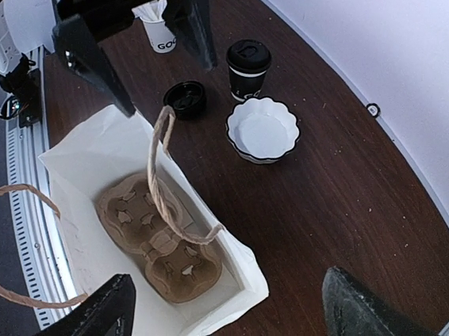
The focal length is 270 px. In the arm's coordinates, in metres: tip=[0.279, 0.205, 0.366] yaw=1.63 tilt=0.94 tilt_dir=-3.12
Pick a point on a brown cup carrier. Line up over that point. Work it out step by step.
Brown cup carrier: at (140, 213)
Where the gripper would land: (219, 286)
Gap right in the picture ≈ -0.119 m
Gap up in the picture ≈ 0.105 m
Picture right, in the arm's axes = (cos(yaw), sin(yaw)) = (cos(1.63), sin(1.63)) = (-0.059, 0.998)
Picture up, in the arm's axes = (-sin(yaw), cos(yaw)) = (-0.998, -0.059)
Move = gap right × picture right + gap up × picture up = -0.119 × (-0.059, 0.998) + 0.105 × (-0.998, -0.059) = (-0.098, -0.125) m
Target = tip + move = (0.279, 0.205) + (-0.098, -0.125) = (0.181, 0.080) m
Distance to move = √((-0.098)² + (-0.125)²) = 0.159 m
Lined up before moving (within 0.02 m)? 0.159 ≥ 0.02, so no
